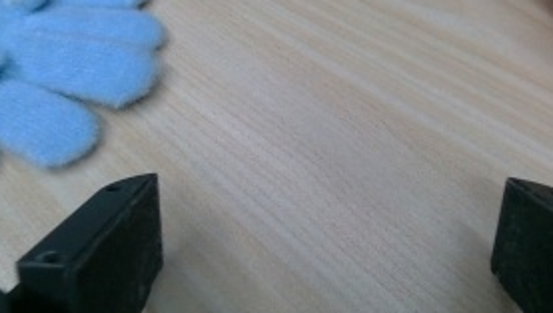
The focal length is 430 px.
Depth comparison of the surface at (132,248) and the surface at (200,26): the farther is the surface at (200,26).
The camera's distance to the surface at (362,310) comes out to 9.7 cm.
Along the depth axis, the surface at (94,20) lies beyond the surface at (192,204) by 2.5 cm.
The camera is separated from the surface at (232,140) by 12.0 cm.
In this image, the depth of the surface at (316,168) is roughly 11.6 cm.
